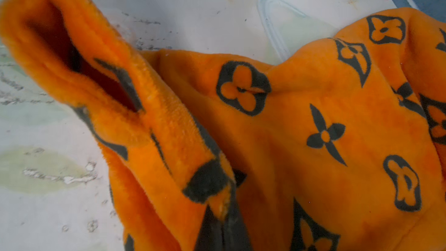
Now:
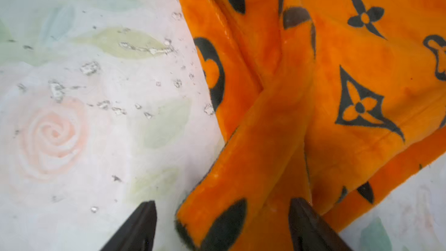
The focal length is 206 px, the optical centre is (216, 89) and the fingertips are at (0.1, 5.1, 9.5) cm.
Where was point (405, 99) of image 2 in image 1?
[363, 237]
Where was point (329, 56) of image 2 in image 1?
[283, 188]
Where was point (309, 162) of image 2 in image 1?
out of view
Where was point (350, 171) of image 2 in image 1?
out of view
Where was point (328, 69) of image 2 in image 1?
[281, 205]
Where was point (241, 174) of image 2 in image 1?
out of view
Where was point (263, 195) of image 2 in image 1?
out of view
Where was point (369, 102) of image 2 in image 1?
[323, 244]
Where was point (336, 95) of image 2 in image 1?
[287, 238]
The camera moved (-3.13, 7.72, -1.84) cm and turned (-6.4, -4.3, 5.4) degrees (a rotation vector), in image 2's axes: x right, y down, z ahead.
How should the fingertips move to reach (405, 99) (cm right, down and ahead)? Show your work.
Match in image 1: (363, 237)
Lens distortion: small
With the camera's turn undone = (363, 237) rotated by (6.4, 4.3, -5.4) degrees = (389, 197)
Disparity in y = 197 − 99 = 98 px
Pixels from centre = 197 − 89 = 108 px
Depth = (focal length × move down − pixels from centre × move ahead) / disparity = (206 × 7.72 − 108 × (-1.84)) / 98 = (1590.32 − (-198.72)) / 98 = 1789.04 / 98 = 18.3 cm
Right of the camera = (x − centre x) × depth / focal length = (405 − 216) × 18.3 / 206 = 16.8 cm
Down from the camera = (y − centre y) × depth / focal length = (99 − 89) × 18.3 / 206 = 0.9 cm
Offset = (right, down, depth) − fingertips = (16.8, 0.9, 18.3) − (0.1, 5.1, 9.5) = (16.7, -4.2, 8.8) cm
Would the fingertips close on that exact spot? no
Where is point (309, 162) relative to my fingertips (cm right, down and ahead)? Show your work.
Match in image 1: out of view, so can't triangulate
Depth by eye ≈ 14.8 cm
Right of the camera ≈ 6.6 cm
Down from the camera ≈ 4.9 cm
Offset = (right, down, depth) − fingertips = (6.6, 4.9, 14.8) − (0.1, 5.1, 9.5) = (6.5, -0.2, 5.3) cm
Would the fingertips close on that exact spot? no
